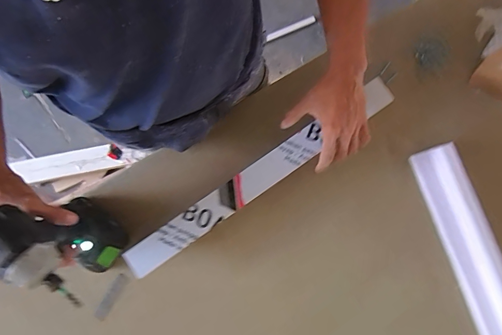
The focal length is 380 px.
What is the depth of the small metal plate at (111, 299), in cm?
65.1
